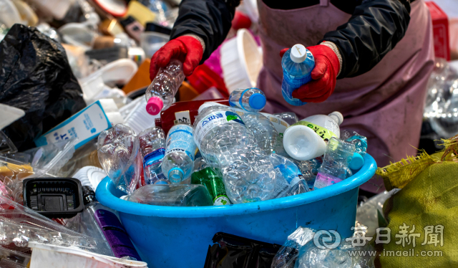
Camera distance of the crushed plastic bottle at (234,155)? Report lengths in cm. Answer in a sentence. Answer: It's roughly 112.1 cm from the lens.
Give me the depth of the green plastic bottle at (209,180). Report lengths in cm. Tell me briefly. Answer: Close to 113.7 cm.
Say which is nearer to the lens: the spot at pixel (207,31) or the red rubber glove at (319,75). Answer in a sentence. Answer: The red rubber glove at (319,75) is nearer.
How far off is the plastic bottle in gloved hand at (295,72) from whoever took this picture? Report lengths in cm. Tell me briefly. Answer: Maybe 108.8 cm.
In this picture, how far from the camera is the spot at pixel (329,173)? Report lengths in cm. Tell me briefly. Answer: Roughly 107.9 cm from the viewpoint.
Depth reading at the spot at pixel (179,165)? Report lengths in cm. Answer in a sentence. Answer: It's 109.3 cm away.
Compute the norm of the vector from the red rubber glove at (319,75) to the crushed plastic bottle at (234,155). Report lengths in cm. Tell me briefly. Answer: Just about 24.3 cm.
